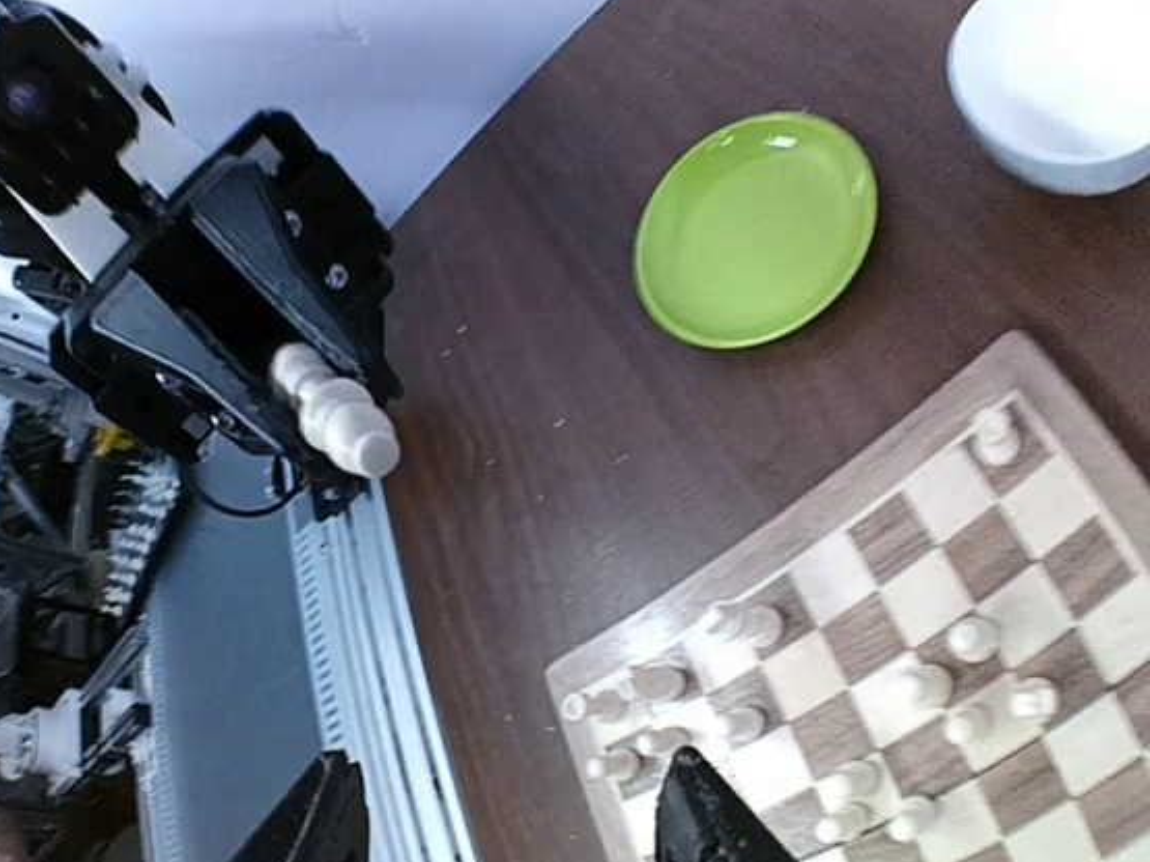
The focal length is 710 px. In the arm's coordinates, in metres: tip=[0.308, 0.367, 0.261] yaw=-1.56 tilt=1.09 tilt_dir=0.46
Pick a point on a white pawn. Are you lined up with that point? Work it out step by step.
White pawn: pixel (916, 815)
Spot straight below the gripper: (857, 740)
Gap right in the image: about 0.024 m
Gap up in the image: about -0.034 m
Image right, in the arm's axes = (cos(yaw), sin(yaw)) = (cos(-1.56), sin(-1.56)) = (0.011, -1.000)
Image up, in the arm's axes = (-sin(yaw), cos(yaw)) = (1.000, 0.011)
Move = gap right * image right + gap up * image up = 0.024 * (0.011, -1.000) + (-0.034) * (1.000, 0.011) = (-0.034, -0.024) m
Goal = tip + move = (0.308, 0.367) + (-0.034, -0.024) = (0.274, 0.343) m
Length of the move = sqrt((-0.034)^2 + (-0.024)^2) = 0.042 m
Lined up (within 0.02 m)? 0.042 >= 0.02, so no
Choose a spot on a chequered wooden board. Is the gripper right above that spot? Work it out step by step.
Chequered wooden board: pixel (1022, 546)
Spot straight below the gripper: (857, 740)
Gap right in the image: about 0.082 m
Gap up in the image: about 0.059 m
Image right, in the arm's axes = (cos(yaw), sin(yaw)) = (cos(-1.56), sin(-1.56)) = (0.011, -1.000)
Image up, in the arm's axes = (-sin(yaw), cos(yaw)) = (1.000, 0.011)
Move = gap right * image right + gap up * image up = 0.082 * (0.011, -1.000) + 0.059 * (1.000, 0.011) = (0.060, -0.081) m
Goal = tip + move = (0.308, 0.367) + (0.060, -0.081) = (0.368, 0.286) m
Length of the move = sqrt(0.060^2 + (-0.081)^2) = 0.101 m
Lined up (within 0.02 m)? 0.101 >= 0.02, so no
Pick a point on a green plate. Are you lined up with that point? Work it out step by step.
Green plate: pixel (757, 231)
Spot straight below the gripper: (857, 740)
Gap right in the image: about 0.002 m
Gap up in the image: about 0.270 m
Image right, in the arm's axes = (cos(yaw), sin(yaw)) = (cos(-1.56), sin(-1.56)) = (0.011, -1.000)
Image up, in the arm's axes = (-sin(yaw), cos(yaw)) = (1.000, 0.011)
Move = gap right * image right + gap up * image up = 0.002 * (0.011, -1.000) + 0.270 * (1.000, 0.011) = (0.270, 0.001) m
Goal = tip + move = (0.308, 0.367) + (0.270, 0.001) = (0.578, 0.368) m
Length of the move = sqrt(0.270^2 + 0.001^2) = 0.270 m
Lined up (within 0.02 m)? 0.270 >= 0.02, so no
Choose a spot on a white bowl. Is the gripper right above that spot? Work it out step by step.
White bowl: pixel (1051, 50)
Spot straight below the gripper: (857, 740)
Gap right in the image: about 0.198 m
Gap up in the image: about 0.270 m
Image right, in the arm's axes = (cos(yaw), sin(yaw)) = (cos(-1.56), sin(-1.56)) = (0.011, -1.000)
Image up, in the arm's axes = (-sin(yaw), cos(yaw)) = (1.000, 0.011)
Move = gap right * image right + gap up * image up = 0.198 * (0.011, -1.000) + 0.270 * (1.000, 0.011) = (0.272, -0.195) m
Goal = tip + move = (0.308, 0.367) + (0.272, -0.195) = (0.580, 0.172) m
Length of the move = sqrt(0.272^2 + (-0.195)^2) = 0.335 m
Lined up (within 0.02 m)? 0.335 >= 0.02, so no
